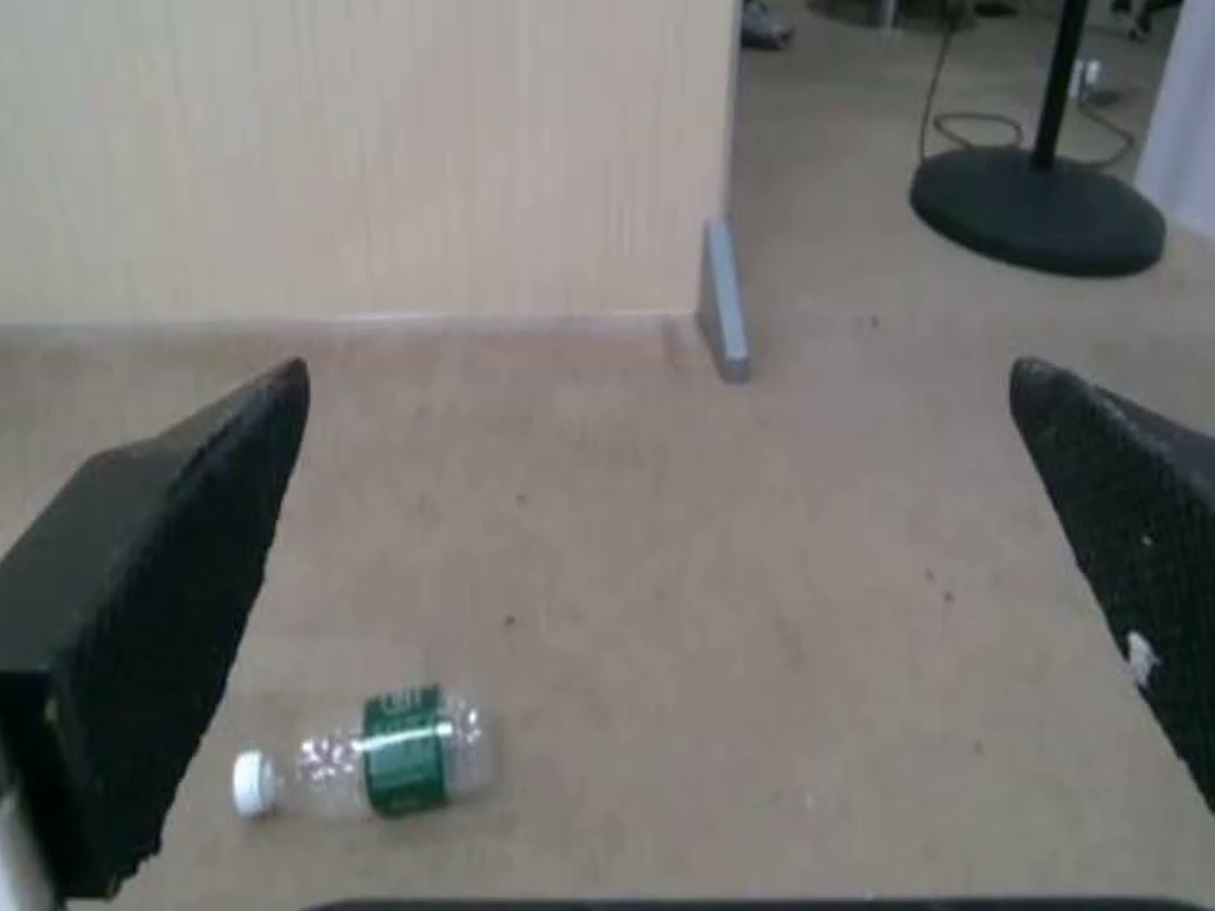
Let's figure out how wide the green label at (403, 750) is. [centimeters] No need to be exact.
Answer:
A grasp on the green label at (403, 750) requires a jaw opening of about 5 centimeters.
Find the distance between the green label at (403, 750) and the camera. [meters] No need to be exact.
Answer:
In camera coordinates, the green label at (403, 750) has a depth of 0.54 meters.
